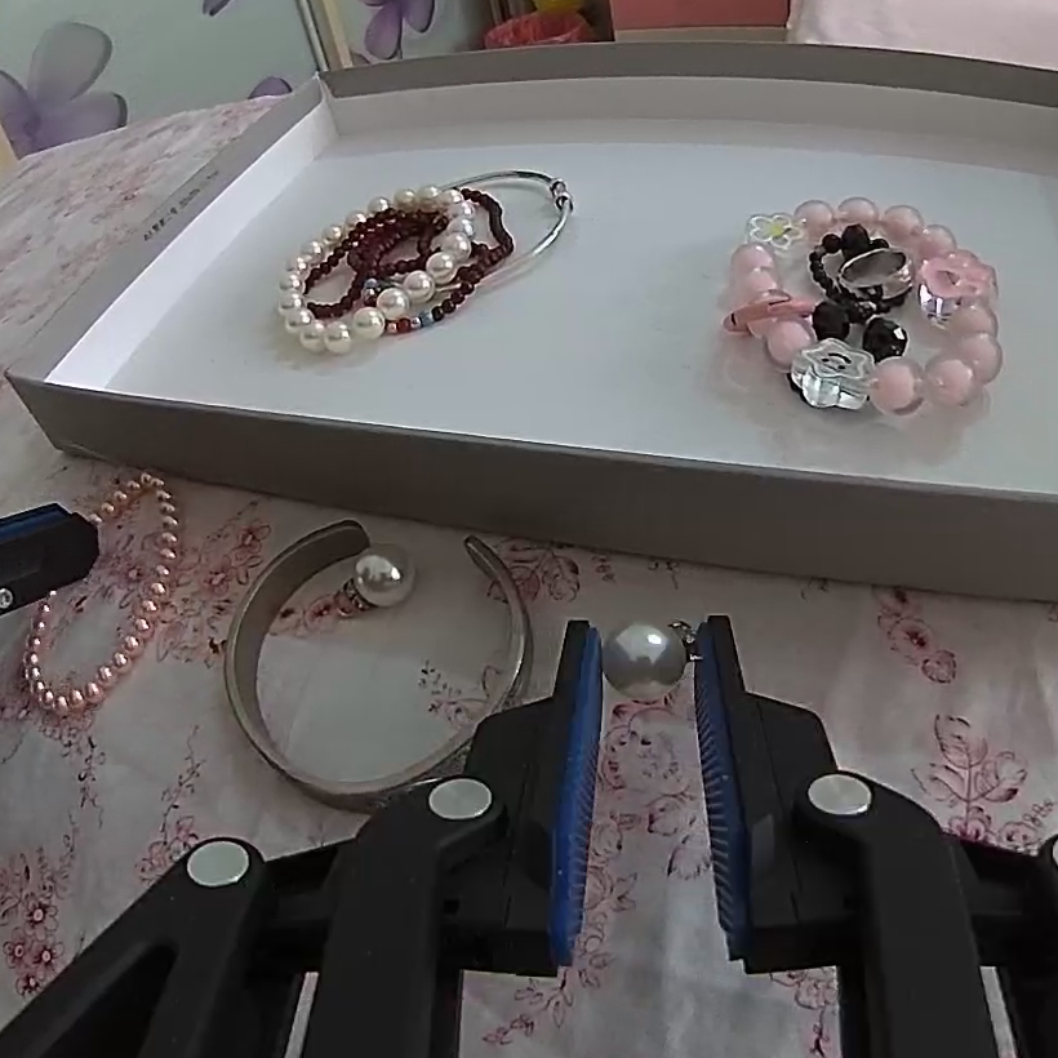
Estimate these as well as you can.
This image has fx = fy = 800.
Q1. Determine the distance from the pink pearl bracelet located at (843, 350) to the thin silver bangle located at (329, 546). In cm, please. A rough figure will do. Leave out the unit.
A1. 13

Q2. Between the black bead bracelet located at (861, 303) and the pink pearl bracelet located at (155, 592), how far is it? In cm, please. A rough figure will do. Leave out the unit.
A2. 19

